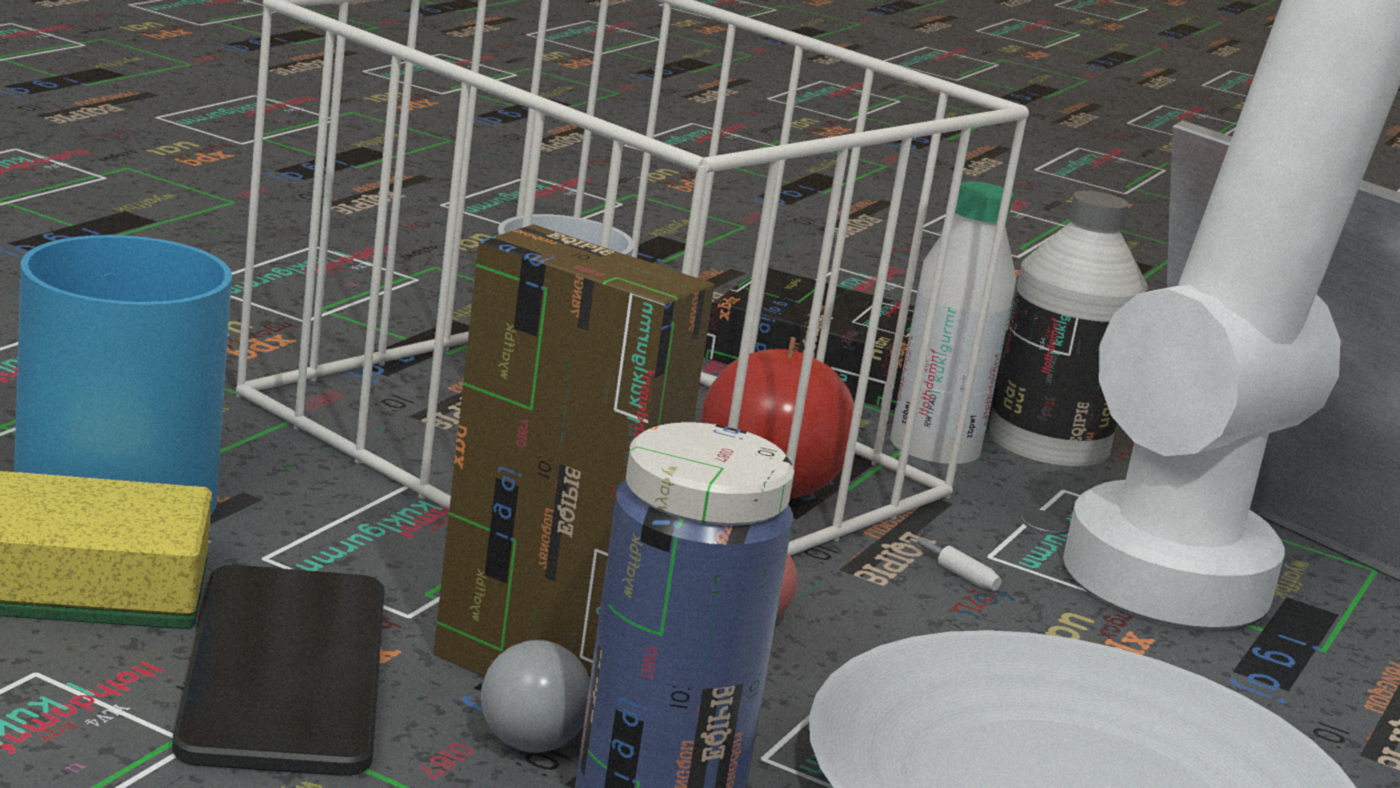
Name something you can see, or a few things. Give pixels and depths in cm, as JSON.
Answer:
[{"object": "box", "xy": [555, 432], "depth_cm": 84.9}, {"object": "mug", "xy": [122, 361], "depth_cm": 93.5}]

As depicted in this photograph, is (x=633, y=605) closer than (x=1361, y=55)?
Yes

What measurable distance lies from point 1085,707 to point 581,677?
0.230 m

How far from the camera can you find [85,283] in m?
1.003

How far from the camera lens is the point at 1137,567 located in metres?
1.030

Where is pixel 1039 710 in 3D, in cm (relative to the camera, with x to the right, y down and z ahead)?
(14.3, 13.4, 92.9)

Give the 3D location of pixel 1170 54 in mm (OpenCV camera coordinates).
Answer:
(506, -365, 2365)

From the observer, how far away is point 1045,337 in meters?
1.189

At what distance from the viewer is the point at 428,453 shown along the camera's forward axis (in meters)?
1.043

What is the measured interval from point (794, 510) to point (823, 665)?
16.1 centimetres

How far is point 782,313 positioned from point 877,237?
0.314 meters

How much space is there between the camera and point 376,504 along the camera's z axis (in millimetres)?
1038

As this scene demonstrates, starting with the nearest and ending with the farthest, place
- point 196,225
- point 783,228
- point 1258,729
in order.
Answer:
point 1258,729, point 196,225, point 783,228

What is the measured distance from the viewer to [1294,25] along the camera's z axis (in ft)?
3.120

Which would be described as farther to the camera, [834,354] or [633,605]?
[834,354]

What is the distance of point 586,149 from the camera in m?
1.269

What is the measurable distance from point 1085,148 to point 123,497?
3.834ft

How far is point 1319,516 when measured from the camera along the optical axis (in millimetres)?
1147
